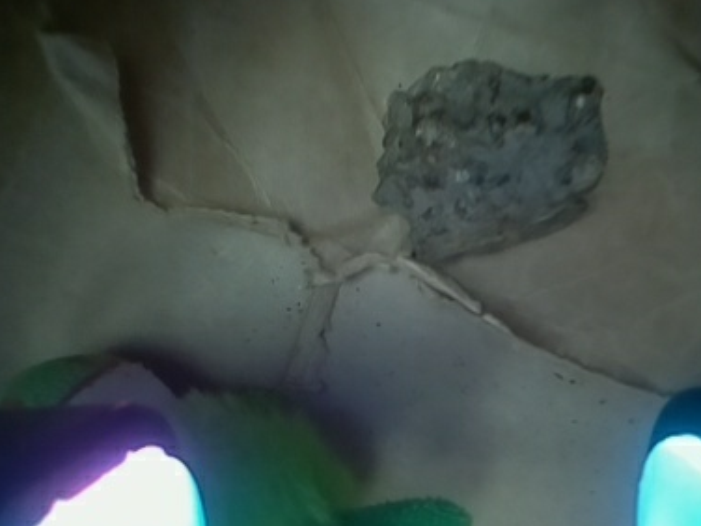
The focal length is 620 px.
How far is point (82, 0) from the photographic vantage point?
121mm

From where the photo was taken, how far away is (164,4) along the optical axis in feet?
0.401

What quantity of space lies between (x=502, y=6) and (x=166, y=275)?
0.286 feet

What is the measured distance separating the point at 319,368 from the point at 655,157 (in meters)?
0.080

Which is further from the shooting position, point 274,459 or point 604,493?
point 604,493

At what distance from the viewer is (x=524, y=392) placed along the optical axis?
0.121 m

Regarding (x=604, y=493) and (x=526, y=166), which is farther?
(x=604, y=493)

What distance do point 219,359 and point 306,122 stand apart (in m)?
0.051

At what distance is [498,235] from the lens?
4.30 inches

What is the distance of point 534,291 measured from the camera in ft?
0.389

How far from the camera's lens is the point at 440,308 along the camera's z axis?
0.405 ft

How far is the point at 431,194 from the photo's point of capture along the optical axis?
101 millimetres

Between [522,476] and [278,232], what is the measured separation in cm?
6.8

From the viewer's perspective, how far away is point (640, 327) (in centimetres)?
11.6

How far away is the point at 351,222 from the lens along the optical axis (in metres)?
0.123

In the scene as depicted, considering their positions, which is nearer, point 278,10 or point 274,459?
point 274,459

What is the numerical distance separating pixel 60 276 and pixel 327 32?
0.074 m

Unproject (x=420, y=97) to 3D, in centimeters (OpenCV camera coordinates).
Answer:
(1.2, -2.9, 10.6)

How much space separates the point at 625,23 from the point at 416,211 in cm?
6.0

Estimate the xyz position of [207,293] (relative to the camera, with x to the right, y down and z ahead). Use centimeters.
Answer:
(-2.9, 0.6, 12.8)

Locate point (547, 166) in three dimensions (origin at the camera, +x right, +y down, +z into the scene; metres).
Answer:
(0.031, -0.015, 0.094)
